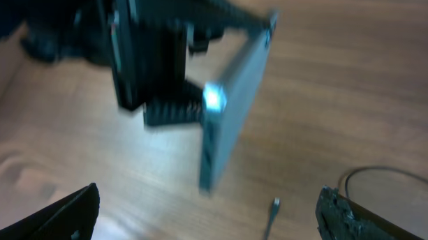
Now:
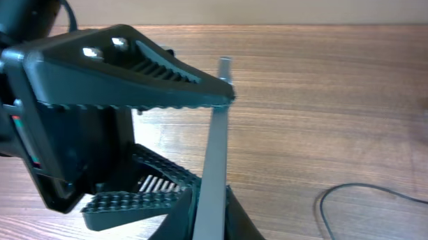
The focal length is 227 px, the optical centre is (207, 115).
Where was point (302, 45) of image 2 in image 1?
[362, 20]
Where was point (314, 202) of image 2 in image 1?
[340, 178]
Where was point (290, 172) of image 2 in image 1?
[321, 146]
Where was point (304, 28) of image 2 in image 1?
[368, 2]
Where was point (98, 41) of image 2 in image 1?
moved
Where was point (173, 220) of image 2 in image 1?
on the gripper
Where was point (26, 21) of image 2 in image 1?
moved
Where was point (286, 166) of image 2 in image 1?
[318, 139]
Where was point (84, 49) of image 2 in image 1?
out of view
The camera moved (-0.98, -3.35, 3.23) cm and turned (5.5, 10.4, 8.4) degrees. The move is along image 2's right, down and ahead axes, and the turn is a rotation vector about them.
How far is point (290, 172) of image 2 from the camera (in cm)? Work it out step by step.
In image 1: (321, 146)
Lens distortion: small
With the camera's turn undone = (321, 146) rotated by (-5.5, -10.4, -8.4) degrees = (279, 152)
Shift in y = 152 − 172 = -20 px
Pixels from centre = 152 − 115 = 37 px
Depth = (focal length × move down − pixels from centre × move ahead) ÷ shift = (227 × (-3.35) − 37 × 3.23) ÷ (-20) = (-760.45 − 119.51) ÷ (-20) = -879.96 ÷ (-20) = 44.0 cm
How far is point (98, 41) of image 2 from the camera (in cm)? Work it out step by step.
In image 1: it moved, so can't triangulate
Depth ≈ 10.7 cm
